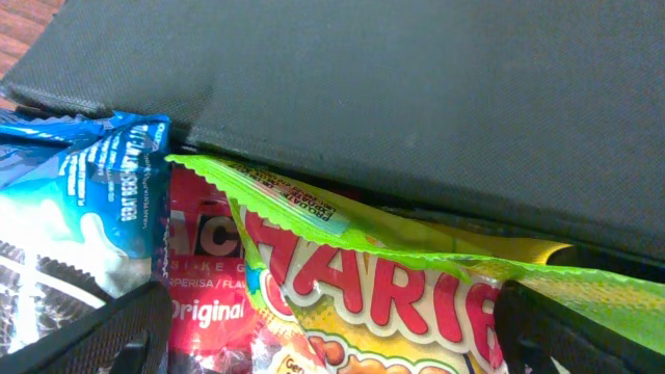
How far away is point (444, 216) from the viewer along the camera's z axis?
94mm

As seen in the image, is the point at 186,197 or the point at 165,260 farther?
the point at 186,197

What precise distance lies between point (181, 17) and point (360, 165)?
7.3 cm

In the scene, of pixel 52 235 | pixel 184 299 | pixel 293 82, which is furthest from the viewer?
pixel 184 299

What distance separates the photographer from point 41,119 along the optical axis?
89mm

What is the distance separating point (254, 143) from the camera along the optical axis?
0.092 metres

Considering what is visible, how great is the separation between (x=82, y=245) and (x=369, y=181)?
0.071 meters

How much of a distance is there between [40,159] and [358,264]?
3.35 inches

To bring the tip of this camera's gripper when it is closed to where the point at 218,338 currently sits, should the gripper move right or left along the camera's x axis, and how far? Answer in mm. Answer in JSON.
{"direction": "left", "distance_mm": 39}

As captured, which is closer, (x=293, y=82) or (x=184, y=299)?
(x=293, y=82)

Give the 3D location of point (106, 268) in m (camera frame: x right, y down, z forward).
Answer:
(-0.054, 0.020, 0.080)

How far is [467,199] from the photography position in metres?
0.089

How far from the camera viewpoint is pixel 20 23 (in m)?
0.183

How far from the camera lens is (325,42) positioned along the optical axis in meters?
0.103

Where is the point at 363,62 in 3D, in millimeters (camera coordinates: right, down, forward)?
(10, -37, 101)

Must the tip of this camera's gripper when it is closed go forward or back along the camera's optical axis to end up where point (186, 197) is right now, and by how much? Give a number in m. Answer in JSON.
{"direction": "forward", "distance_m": 0.030}

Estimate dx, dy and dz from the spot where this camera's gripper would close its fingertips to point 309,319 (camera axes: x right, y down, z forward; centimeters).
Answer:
(-0.6, 0.3, 0.0)

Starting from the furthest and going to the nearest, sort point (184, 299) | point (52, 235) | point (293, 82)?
point (184, 299)
point (293, 82)
point (52, 235)

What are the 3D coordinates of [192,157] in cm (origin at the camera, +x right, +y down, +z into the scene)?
(-3.6, -0.7, 8.9)

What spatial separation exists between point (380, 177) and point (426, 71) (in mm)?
37

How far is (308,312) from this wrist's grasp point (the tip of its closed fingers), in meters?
0.006

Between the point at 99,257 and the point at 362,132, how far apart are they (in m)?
0.072

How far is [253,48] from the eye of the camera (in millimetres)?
101

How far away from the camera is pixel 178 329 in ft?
0.388

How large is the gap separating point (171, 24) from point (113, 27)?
0.018 m

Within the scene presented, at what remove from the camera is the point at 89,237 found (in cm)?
7.7
